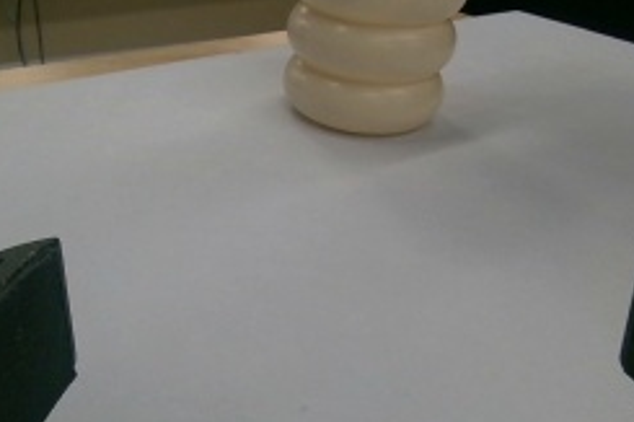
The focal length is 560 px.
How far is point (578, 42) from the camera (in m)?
0.558
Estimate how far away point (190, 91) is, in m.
0.385
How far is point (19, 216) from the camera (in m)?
0.251
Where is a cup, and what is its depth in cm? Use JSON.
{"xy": [373, 45], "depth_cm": 30.9}
